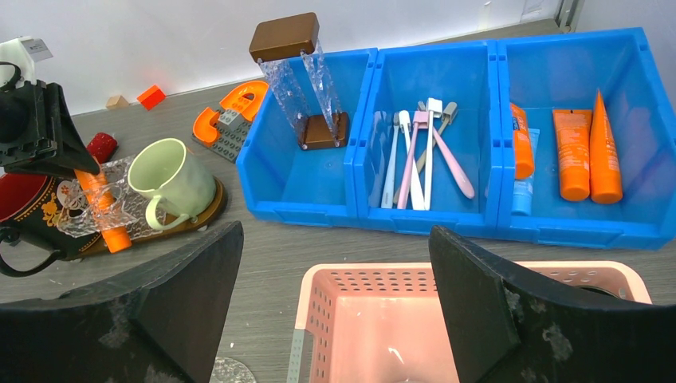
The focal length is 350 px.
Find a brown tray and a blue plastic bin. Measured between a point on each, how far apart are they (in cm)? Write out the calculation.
Brown tray: pixel (210, 215), depth ≈ 50.3 cm
Blue plastic bin: pixel (555, 67), depth ≈ 43.7 cm
Gap in the image plane ≈ 50.4 cm
Depth gap = 50.3 - 43.7 = 6.6 cm
Straight-line distance = √(gap in the image plane² + depth gap²) = √(50.4² + 6.6²) = 50.8 cm
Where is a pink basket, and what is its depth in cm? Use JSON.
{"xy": [369, 333], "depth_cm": 38.6}
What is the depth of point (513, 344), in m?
0.076
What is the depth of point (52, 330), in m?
0.053
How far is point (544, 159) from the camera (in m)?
0.449
